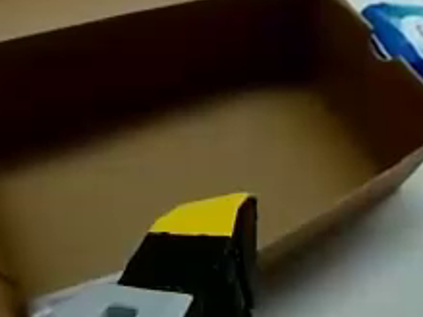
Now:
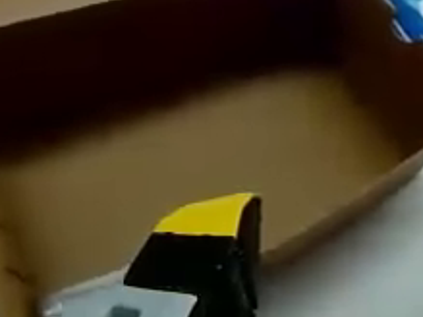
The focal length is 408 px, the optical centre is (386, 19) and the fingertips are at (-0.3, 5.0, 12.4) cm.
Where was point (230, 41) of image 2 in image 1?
[213, 59]
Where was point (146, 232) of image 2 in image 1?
[141, 233]
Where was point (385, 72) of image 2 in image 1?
[361, 90]
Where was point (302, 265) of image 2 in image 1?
[285, 274]
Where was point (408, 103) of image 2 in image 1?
[383, 120]
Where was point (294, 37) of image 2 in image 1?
[275, 56]
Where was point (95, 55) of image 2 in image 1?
[85, 70]
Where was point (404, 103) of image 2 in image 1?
[379, 120]
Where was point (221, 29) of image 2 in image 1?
[204, 48]
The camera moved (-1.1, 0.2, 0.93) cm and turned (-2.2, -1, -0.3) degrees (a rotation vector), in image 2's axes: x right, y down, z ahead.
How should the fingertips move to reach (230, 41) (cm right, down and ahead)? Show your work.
Same point in image 1: (213, 59)
Lens distortion: too large to triangulate
Depth by eye ≈ 28.0 cm
Right of the camera ≈ -11.2 cm
Down from the camera ≈ 1.6 cm
Offset = (right, down, depth) - fingertips = (-11.2, 1.6, 28.0) - (-0.3, 5.0, 12.4) = (-10.9, -3.4, 15.6) cm
Between the fingers? no
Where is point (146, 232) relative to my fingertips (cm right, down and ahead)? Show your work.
Same point in image 1: (141, 233)
Lens distortion: too large to triangulate
Depth by eye ≈ 18.1 cm
Right of the camera ≈ -13.8 cm
Down from the camera ≈ 12.2 cm
Offset = (right, down, depth) - fingertips = (-13.8, 12.2, 18.1) - (-0.3, 5.0, 12.4) = (-13.5, 7.2, 5.7) cm
Between the fingers? no
